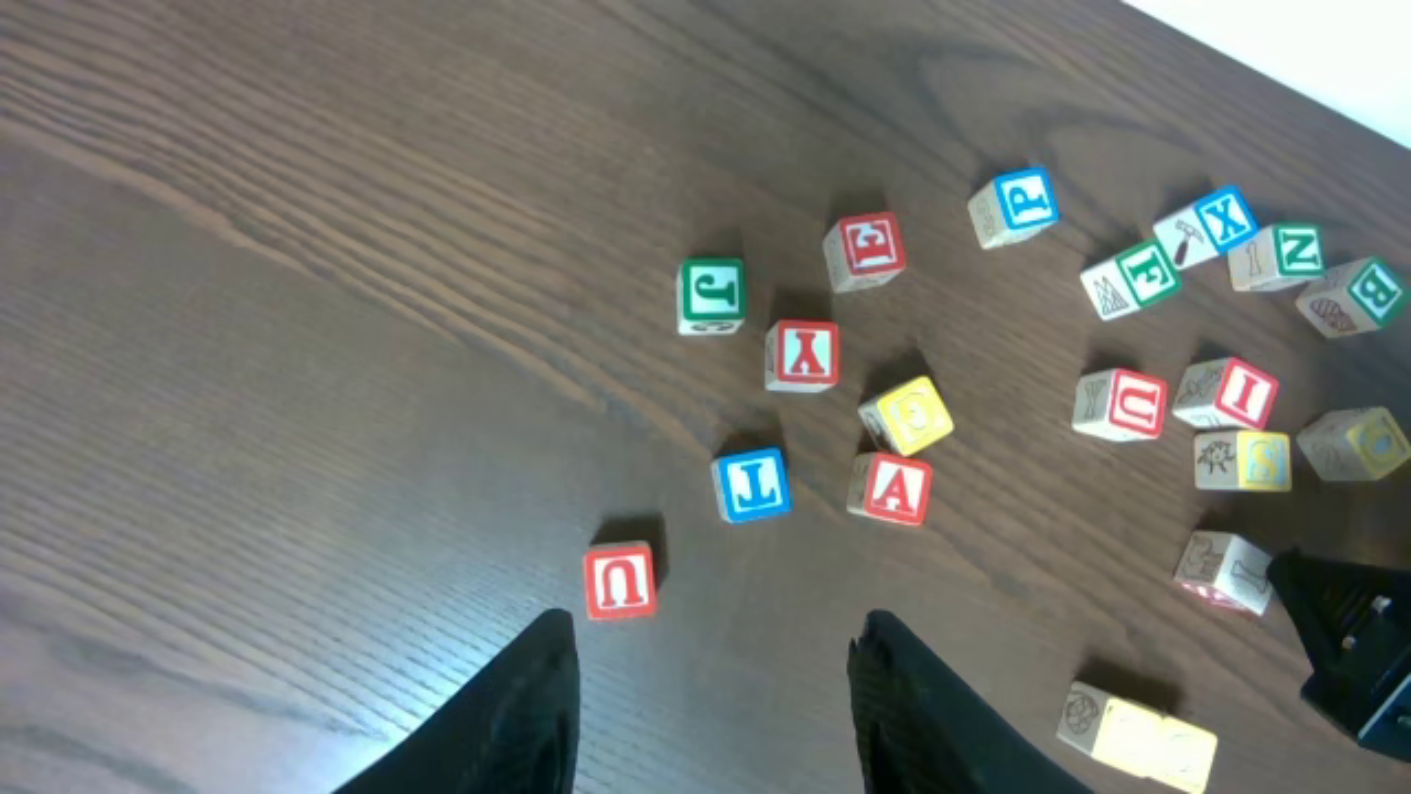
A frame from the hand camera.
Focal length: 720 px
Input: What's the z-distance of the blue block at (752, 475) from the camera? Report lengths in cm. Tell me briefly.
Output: 33.3 cm from the camera.
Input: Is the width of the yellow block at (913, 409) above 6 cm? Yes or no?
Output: no
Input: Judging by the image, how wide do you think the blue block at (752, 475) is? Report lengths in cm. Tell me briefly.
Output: That'd be about 3.2 cm.
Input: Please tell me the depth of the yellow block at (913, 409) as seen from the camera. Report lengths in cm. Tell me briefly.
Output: It's about 34.6 cm away.
